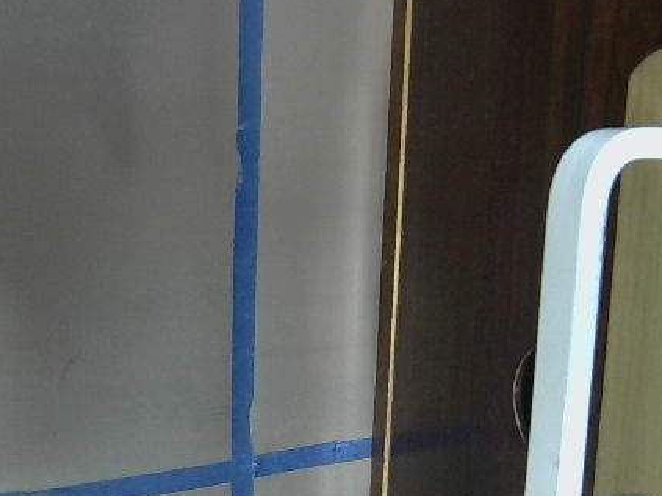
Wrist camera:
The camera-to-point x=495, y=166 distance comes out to 25.6 centimetres.
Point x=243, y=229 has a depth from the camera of 30.0 centimetres.
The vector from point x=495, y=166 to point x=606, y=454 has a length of 10.5 centimetres.
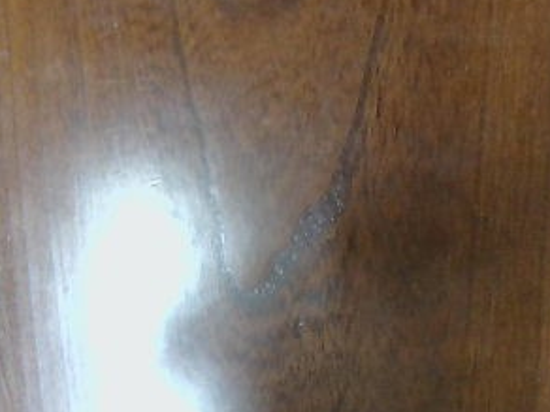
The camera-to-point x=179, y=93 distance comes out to 27.2 centimetres.
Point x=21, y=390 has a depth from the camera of 28.7 centimetres.
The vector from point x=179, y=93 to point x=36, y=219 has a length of 6.0 centimetres.
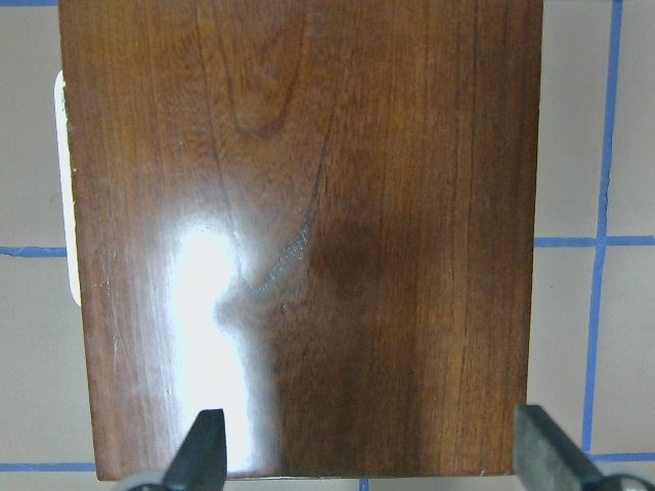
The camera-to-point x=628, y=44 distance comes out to 46.0 centimetres.
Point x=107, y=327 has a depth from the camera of 27.4 centimetres.
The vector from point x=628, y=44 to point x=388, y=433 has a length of 43.9 centimetres.
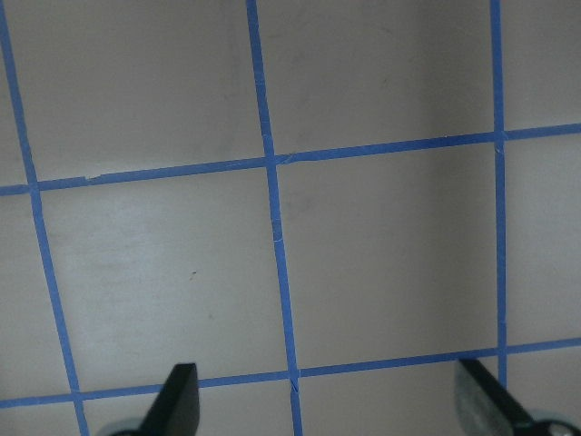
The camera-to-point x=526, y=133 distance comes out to 43.9 centimetres.
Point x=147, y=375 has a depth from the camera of 47.5 centimetres.
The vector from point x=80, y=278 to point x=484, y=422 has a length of 43.7 centimetres.
